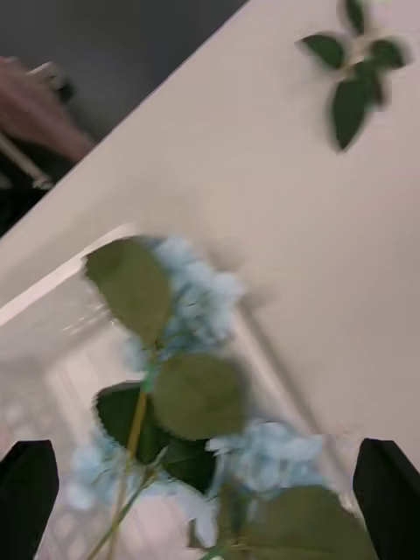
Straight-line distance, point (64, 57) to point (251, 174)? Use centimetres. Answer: Around 135.6 centimetres
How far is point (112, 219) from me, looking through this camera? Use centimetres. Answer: Around 43.1 centimetres
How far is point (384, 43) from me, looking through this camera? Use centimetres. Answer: Around 36.6 centimetres
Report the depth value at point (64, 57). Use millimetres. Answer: Around 1337 millimetres
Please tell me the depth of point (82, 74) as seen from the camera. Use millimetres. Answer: Around 1317 millimetres
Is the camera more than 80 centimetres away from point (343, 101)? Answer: No
